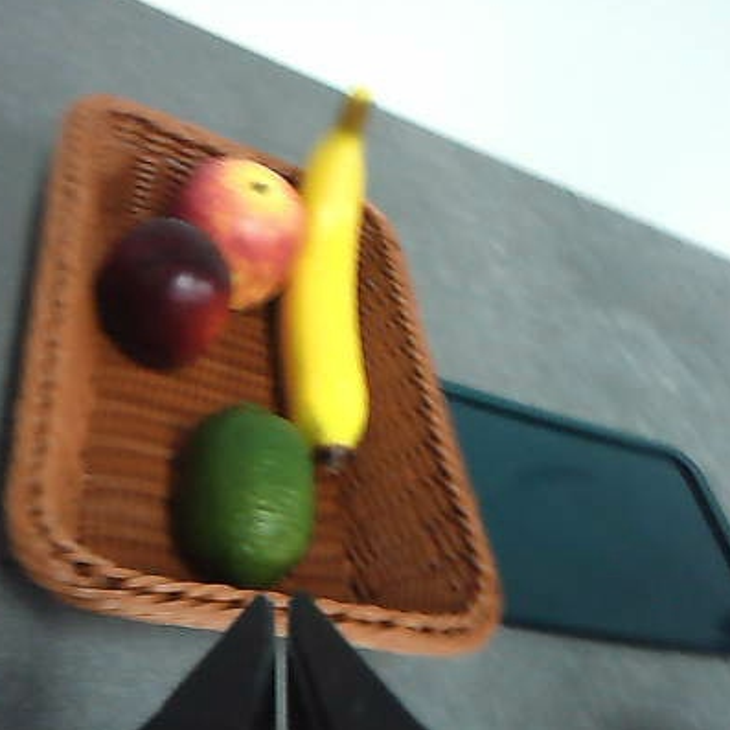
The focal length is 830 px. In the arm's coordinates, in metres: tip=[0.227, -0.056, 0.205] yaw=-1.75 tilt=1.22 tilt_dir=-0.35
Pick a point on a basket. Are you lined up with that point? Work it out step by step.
Basket: pixel (85, 271)
Spot straight below the gripper: below the picture
Error right in the picture ≈ -0.037 m
Error up in the picture ≈ 0.247 m
Picture right, in the arm's axes = (cos(yaw), sin(yaw)) = (cos(-1.75), sin(-1.75)) = (-0.178, -0.984)
Picture up, in the arm's axes = (-sin(yaw), cos(yaw)) = (0.984, -0.178)
Move = error right × picture right + error up × picture up = -0.037 × (-0.178, -0.984) + 0.247 × (0.984, -0.178) = (0.250, -0.008) m
Goal = tip + move = (0.227, -0.056) + (0.250, -0.008) = (0.477, -0.064) m
Length of the move = √(0.250² + (-0.008)²) = 0.250 m
Lined up (within 0.02 m)? 0.250 ≥ 0.02, so no
